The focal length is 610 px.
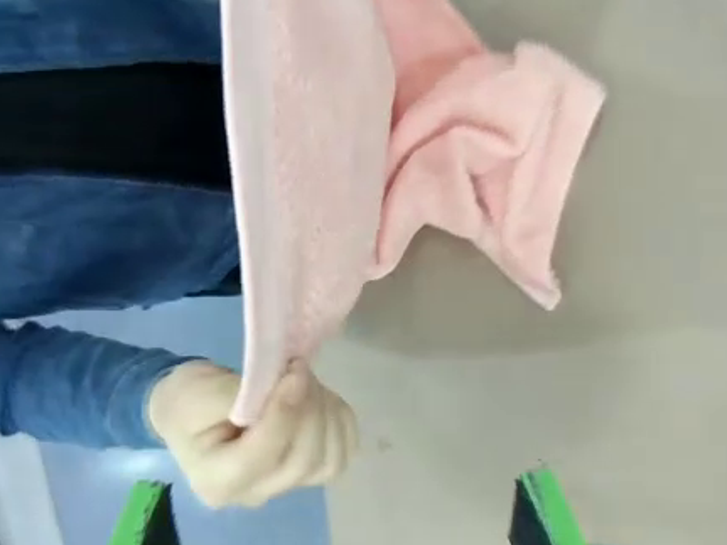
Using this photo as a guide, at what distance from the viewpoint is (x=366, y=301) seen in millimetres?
719

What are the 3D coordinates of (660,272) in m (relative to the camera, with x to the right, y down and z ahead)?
(0.285, -0.004, 0.543)

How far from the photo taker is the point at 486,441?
2.147 ft

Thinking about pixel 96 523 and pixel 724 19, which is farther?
pixel 96 523

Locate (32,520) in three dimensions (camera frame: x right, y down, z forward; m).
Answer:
(-2.048, 1.502, 3.187)

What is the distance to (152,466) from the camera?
7.859 ft

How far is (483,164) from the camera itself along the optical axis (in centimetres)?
57.3

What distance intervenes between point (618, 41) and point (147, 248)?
52.1cm

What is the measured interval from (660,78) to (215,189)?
0.474 m

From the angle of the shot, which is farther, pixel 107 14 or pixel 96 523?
pixel 96 523

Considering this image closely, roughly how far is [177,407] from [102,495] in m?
2.798

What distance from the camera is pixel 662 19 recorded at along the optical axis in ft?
1.693

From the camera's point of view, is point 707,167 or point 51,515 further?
point 51,515

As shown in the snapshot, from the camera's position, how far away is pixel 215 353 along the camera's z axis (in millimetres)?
2105

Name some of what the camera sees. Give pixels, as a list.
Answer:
- towel (317, 125)

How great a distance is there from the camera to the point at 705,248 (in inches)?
20.40

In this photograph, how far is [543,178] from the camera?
570 mm

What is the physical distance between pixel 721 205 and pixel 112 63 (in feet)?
2.007
